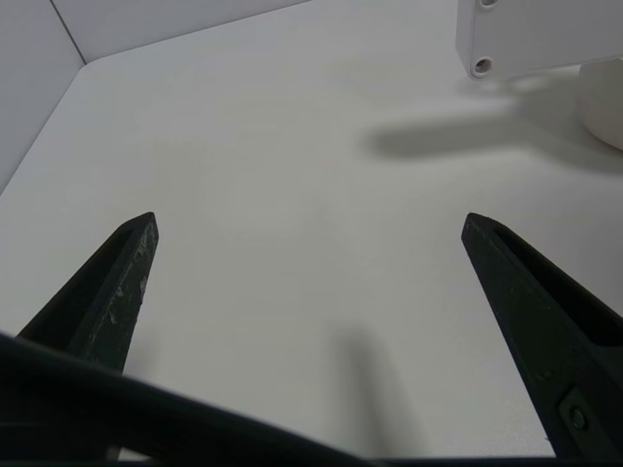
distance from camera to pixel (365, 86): 359 millimetres.
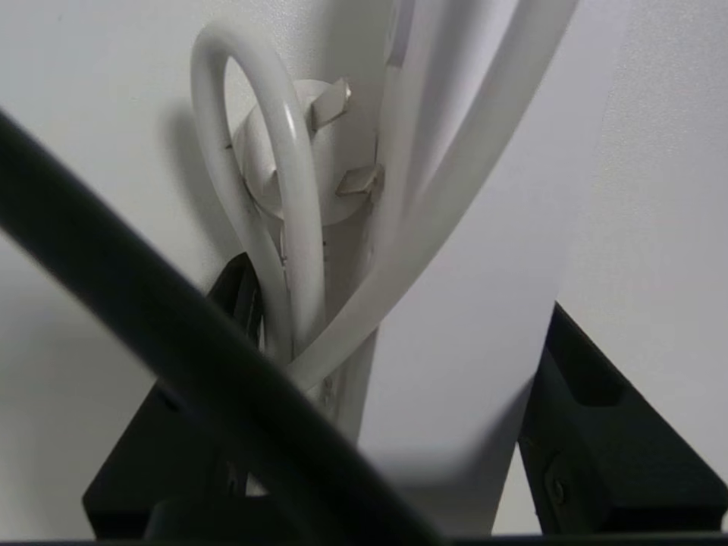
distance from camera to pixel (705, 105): 134 millimetres.
